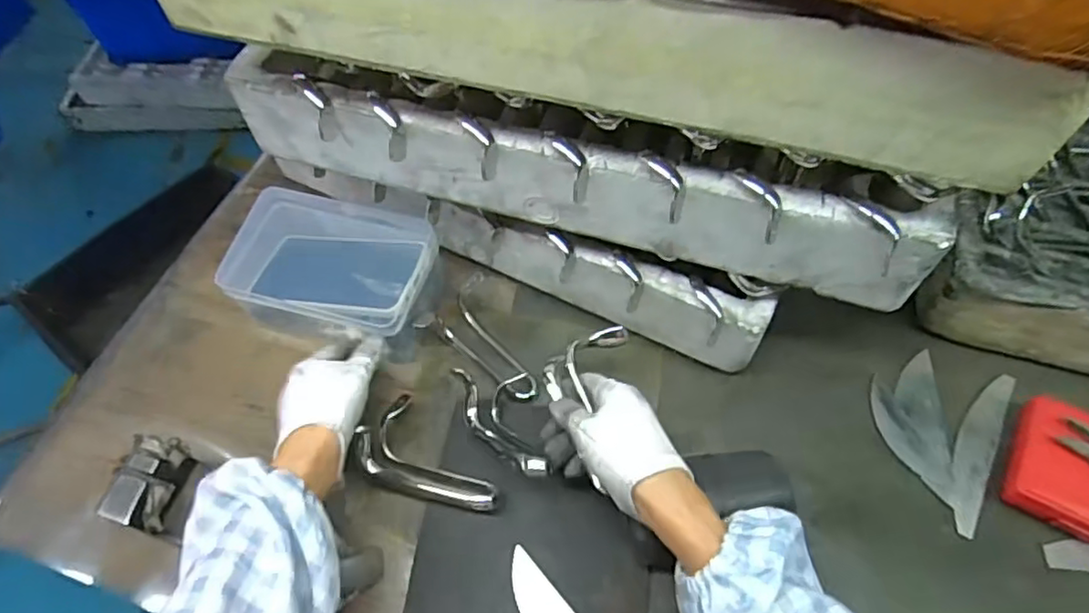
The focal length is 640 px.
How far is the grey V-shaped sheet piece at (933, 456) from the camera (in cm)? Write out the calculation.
Edge pixels: (1006, 374), (962, 537)
Physical size ~ 14.5 cm
Apparent size = sqrt((1006 - 962)**2 + (537 - 374)**2) = 169 px
Distance from the camera = focal length * physical size / apparent size = 640 * 14.5 / 169 = 54.9 cm
